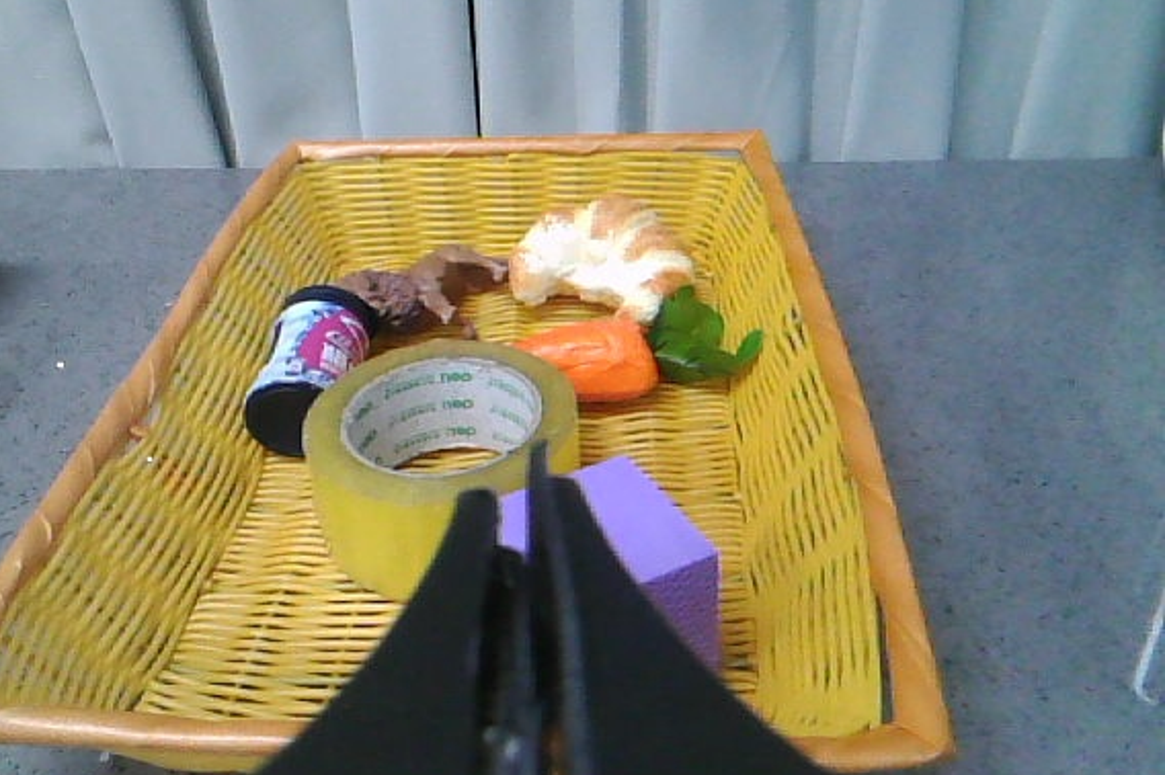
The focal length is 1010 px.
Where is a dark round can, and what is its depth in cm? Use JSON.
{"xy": [325, 329], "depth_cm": 47.2}
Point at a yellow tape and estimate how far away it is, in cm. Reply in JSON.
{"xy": [433, 396], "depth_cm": 44.7}
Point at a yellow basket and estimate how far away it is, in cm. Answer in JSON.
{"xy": [169, 622], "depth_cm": 37.1}
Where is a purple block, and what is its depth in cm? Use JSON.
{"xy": [665, 554], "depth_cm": 30.5}
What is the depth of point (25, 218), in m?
0.706
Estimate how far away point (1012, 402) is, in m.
0.482
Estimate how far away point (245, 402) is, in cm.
44.5
